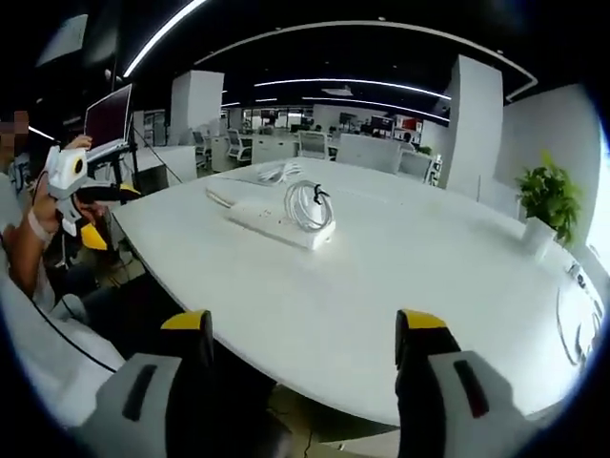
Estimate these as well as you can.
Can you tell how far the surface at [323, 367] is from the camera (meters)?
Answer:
roughly 0.15 m
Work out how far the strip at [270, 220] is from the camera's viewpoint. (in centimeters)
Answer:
roughly 37 cm
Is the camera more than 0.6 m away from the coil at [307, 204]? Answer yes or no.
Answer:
no
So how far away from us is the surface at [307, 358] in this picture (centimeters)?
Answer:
roughly 16 cm
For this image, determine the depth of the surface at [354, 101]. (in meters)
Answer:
roughly 4.41 m
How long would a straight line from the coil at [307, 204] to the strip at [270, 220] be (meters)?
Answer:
roughly 0.11 m
